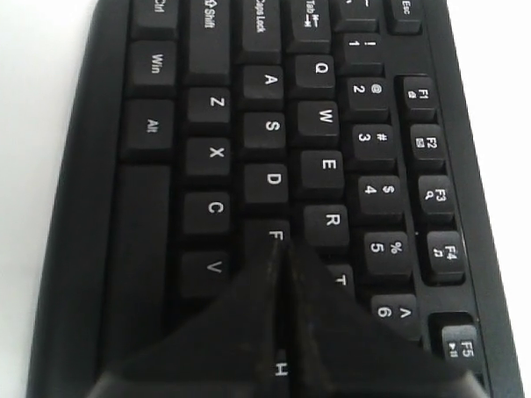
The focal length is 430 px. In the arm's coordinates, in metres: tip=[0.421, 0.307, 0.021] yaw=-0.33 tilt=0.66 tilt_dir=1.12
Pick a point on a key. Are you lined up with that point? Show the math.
Key: at (152, 61)
Spot straight below the gripper: (278, 291)
Gap right in the image ≈ -0.046 m
Gap up in the image ≈ 0.077 m
Image right, in the arm's axes = (cos(yaw), sin(yaw)) = (cos(-0.33), sin(-0.33)) = (0.946, -0.324)
Image up, in the arm's axes = (-sin(yaw), cos(yaw)) = (0.324, 0.946)
Move = gap right × image right + gap up × image up = -0.046 × (0.946, -0.324) + 0.077 × (0.324, 0.946) = (-0.019, 0.088) m
Target = tip + move = (0.421, 0.307) + (-0.019, 0.088) = (0.402, 0.395) m
Length of the move = √((-0.019)² + 0.088²) = 0.090 m
Lined up (within 0.02 m)? 0.090 ≥ 0.02, so no
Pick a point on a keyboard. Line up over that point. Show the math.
Keyboard: at (247, 114)
Spot straight below the gripper: (278, 291)
Gap right in the image ≈ -0.012 m
Gap up in the image ≈ 0.058 m
Image right, in the arm's axes = (cos(yaw), sin(yaw)) = (cos(-0.33), sin(-0.33)) = (0.946, -0.324)
Image up, in the arm's axes = (-sin(yaw), cos(yaw)) = (0.324, 0.946)
Move = gap right × image right + gap up × image up = -0.012 × (0.946, -0.324) + 0.058 × (0.324, 0.946) = (0.007, 0.059) m
Target = tip + move = (0.421, 0.307) + (0.007, 0.059) = (0.428, 0.366) m
Length of the move = √(0.007² + 0.059²) = 0.059 m
Already lined up (within 0.02 m)? 0.059 ≥ 0.02, so no
